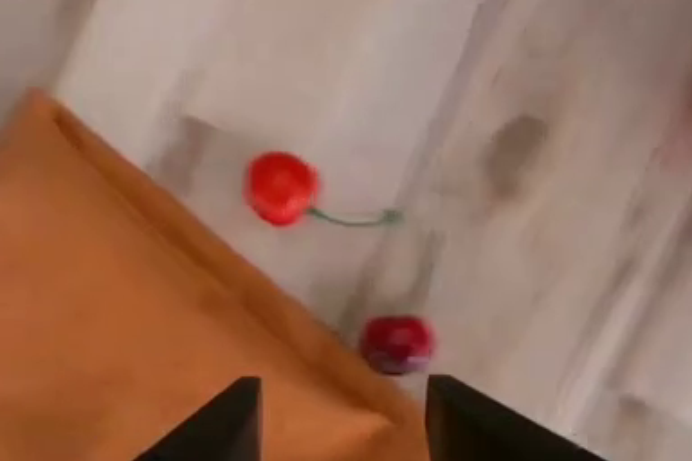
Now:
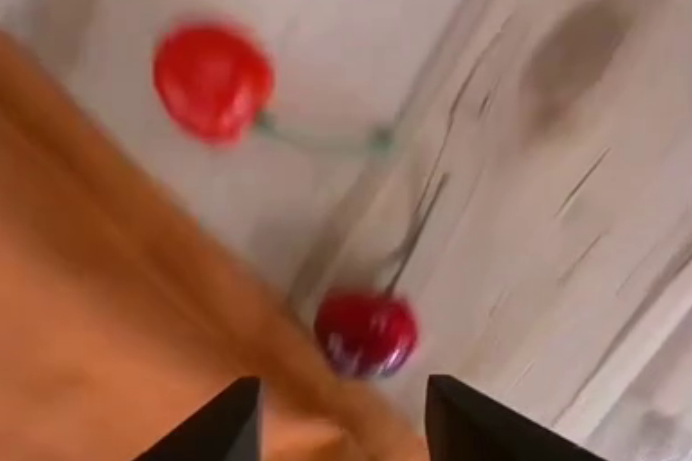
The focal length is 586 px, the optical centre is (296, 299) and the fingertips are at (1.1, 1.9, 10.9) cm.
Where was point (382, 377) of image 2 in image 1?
[410, 375]
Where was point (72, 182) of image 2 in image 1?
[192, 261]
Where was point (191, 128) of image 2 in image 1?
[267, 219]
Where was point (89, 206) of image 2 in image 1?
[203, 275]
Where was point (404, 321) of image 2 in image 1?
[421, 334]
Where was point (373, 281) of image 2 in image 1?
[395, 312]
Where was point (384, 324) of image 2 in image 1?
[404, 337]
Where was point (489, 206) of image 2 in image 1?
[472, 253]
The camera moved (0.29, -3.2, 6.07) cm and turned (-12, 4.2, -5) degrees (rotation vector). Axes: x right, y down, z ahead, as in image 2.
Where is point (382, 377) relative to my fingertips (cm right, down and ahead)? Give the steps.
Match in image 1: (410, 375)
Lens distortion: small
Corrected for the turn = (410, 375) rotated by (12, -4.2, 5) degrees = (364, 259)
Shift in y = 259 - 377 = -118 px
Pixels from centre = 259 - 299 = -40 px
Depth = (focal length · move down - pixels from centre · move ahead) / shift = (586 · (-3.2) - (-40) · 6.07) / (-118) = (-1875.2 - (-242.8)) / (-118) = -1632.4 / (-118) = 13.8 cm
Right of the camera = (x - centre x) · depth / focal length = (382 - 296) · 13.8 / 586 = 2.0 cm
Down from the camera = (y - centre y) · depth / focal length = (377 - 299) · 13.8 / 586 = 1.8 cm
Offset = (right, down, depth) - fingertips = (2.0, 1.8, 13.8) - (1.1, 1.9, 10.9) = (0.9, -0.1, 2.9) cm
Would closing now pinch that exact spot? no
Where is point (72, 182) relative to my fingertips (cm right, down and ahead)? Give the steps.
Match in image 1: (192, 261)
Lens distortion: small
Corrected for the turn = (192, 261) rotated by (12, -4.2, 5) degrees = (151, 121)
Shift in x = 151 - 72 = 79 px
Pixels from centre = 151 - 296 = -145 px
Depth = (focal length · move right - pixels from centre · move ahead) / shift = (586 · 0.29 - (-145) · 6.07) / 79 = (169.94 - (-880.15)) / 79 = 1050.09 / 79 = 13.3 cm
Right of the camera = (x - centre x) · depth / focal length = (72 - 296) · 13.3 / 586 = -5.1 cm
Down from the camera = (y - centre y) · depth / focal length = (182 - 299) · 13.3 / 586 = -2.7 cm
Offset = (right, down, depth) - fingertips = (-5.1, -2.7, 13.3) - (1.1, 1.9, 10.9) = (-6.2, -4.6, 2.4) cm
Would closing now pinch that exact spot? no
